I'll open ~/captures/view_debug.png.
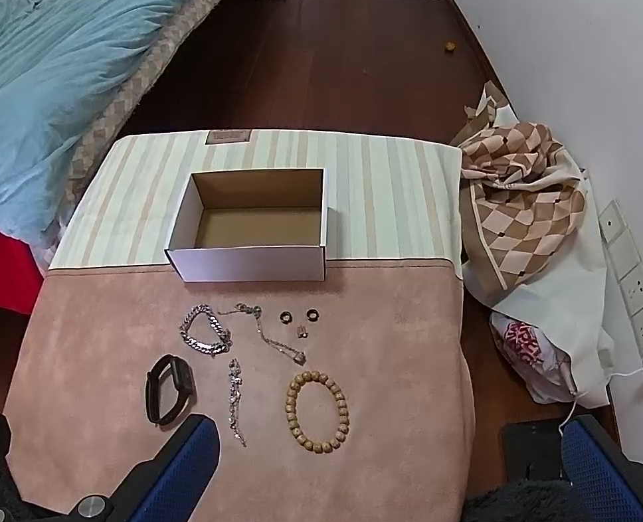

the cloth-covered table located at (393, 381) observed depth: 16.4 inches.
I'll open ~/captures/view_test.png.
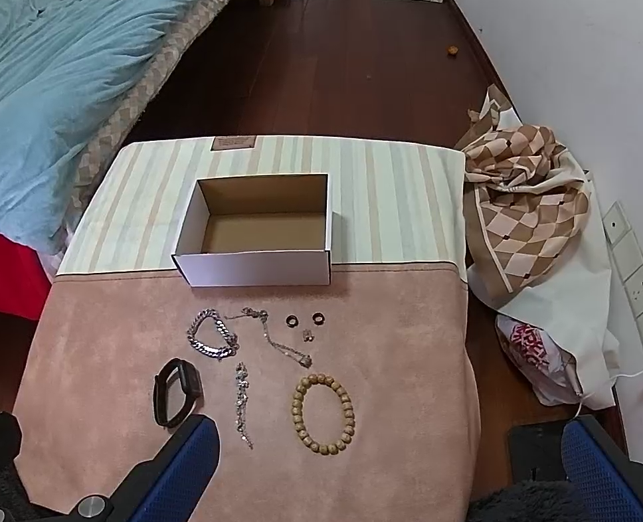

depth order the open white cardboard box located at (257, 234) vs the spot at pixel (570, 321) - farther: The spot at pixel (570, 321).
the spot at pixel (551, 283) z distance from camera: 31.2 inches.
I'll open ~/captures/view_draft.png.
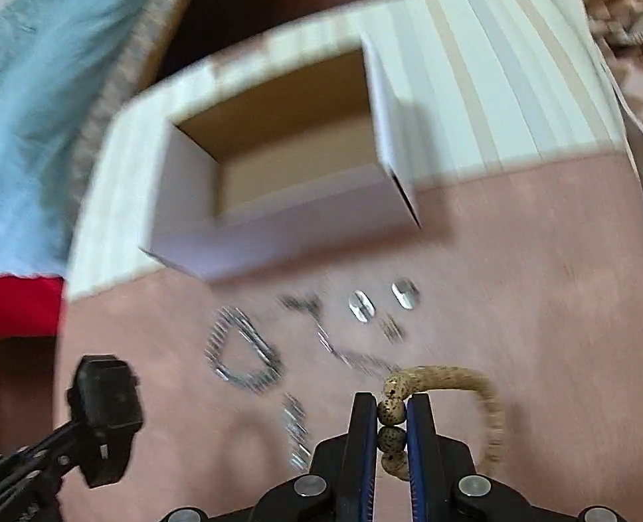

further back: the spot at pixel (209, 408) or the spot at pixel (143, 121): The spot at pixel (143, 121).
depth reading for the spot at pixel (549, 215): 9.2 inches.
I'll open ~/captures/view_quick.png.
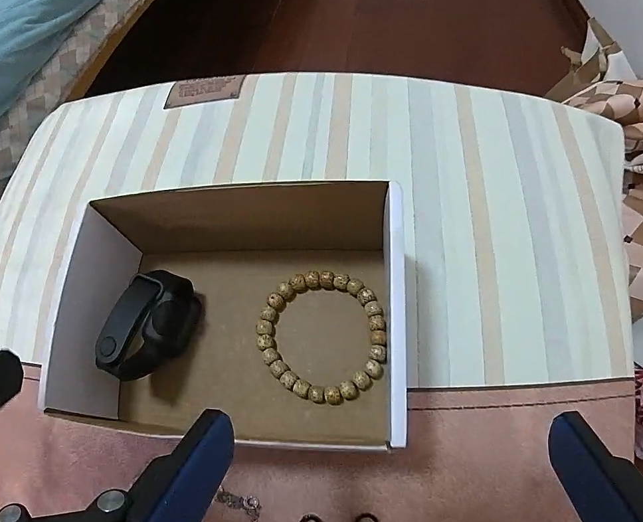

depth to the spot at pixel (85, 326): 8.0 inches.
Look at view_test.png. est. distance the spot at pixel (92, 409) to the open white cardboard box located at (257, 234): 12.2 inches.
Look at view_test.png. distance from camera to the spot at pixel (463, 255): 20.9 inches.
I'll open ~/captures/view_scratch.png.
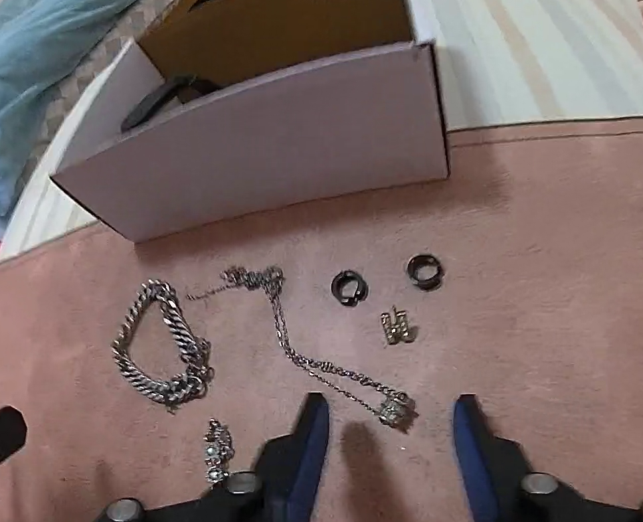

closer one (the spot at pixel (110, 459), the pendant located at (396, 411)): The pendant located at (396, 411).
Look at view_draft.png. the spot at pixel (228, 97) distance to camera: 11.9 inches.
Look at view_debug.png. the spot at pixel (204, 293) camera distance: 19.1 inches.
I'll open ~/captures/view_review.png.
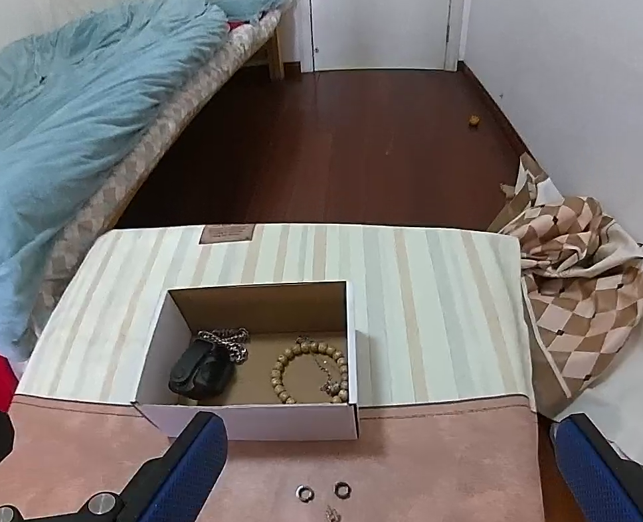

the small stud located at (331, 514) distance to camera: 10.9 inches.
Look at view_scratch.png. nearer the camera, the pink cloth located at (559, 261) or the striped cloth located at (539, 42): The pink cloth.
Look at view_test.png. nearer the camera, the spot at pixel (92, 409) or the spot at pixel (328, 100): The spot at pixel (92, 409).
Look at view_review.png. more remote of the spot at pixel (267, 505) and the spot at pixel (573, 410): The spot at pixel (573, 410).
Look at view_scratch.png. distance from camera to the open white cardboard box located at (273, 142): 6.2 inches.
